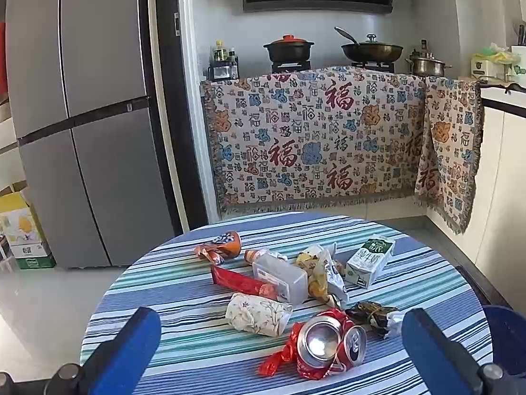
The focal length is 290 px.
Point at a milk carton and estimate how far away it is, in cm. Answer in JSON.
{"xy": [370, 261], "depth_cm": 45.9}
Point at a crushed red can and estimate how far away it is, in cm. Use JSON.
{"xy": [326, 343], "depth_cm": 31.2}
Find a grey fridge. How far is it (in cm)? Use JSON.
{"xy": [86, 98], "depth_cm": 96.4}
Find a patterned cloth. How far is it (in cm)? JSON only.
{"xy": [319, 136], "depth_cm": 115.7}
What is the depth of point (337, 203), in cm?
130.2
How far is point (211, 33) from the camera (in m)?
1.40
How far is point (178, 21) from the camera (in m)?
0.86
